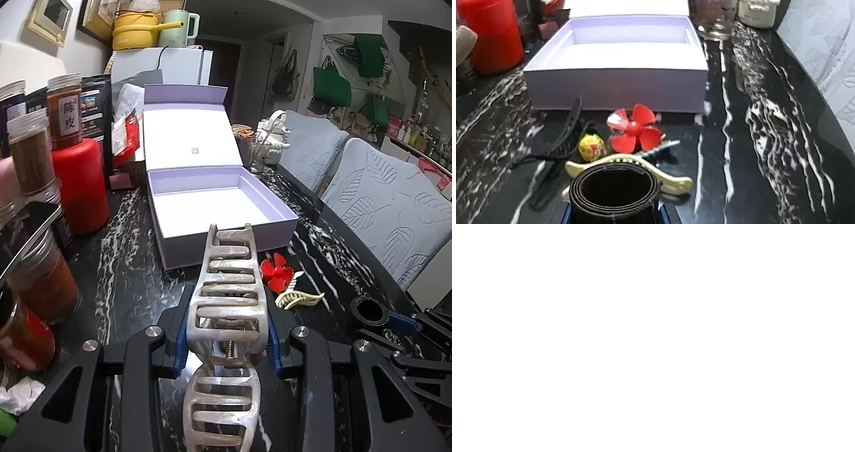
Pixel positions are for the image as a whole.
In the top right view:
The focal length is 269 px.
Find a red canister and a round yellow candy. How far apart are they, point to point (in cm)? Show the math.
Red canister: at (491, 33), depth ≈ 39.7 cm
Round yellow candy: at (591, 146), depth ≈ 25.0 cm
Gap across the image ≈ 26.6 cm
Depth gap = 39.7 - 25.0 = 14.7 cm
Straight-line distance = sqrt(gap across the image^2 + depth gap^2) = sqrt(26.6^2 + 14.7^2) = 30.4 cm
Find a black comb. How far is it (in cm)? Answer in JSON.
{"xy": [565, 137], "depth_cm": 26.3}
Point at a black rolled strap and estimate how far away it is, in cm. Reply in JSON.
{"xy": [614, 211], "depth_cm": 10.2}
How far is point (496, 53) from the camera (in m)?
0.42
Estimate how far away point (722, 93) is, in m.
0.35
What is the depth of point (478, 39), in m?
0.40
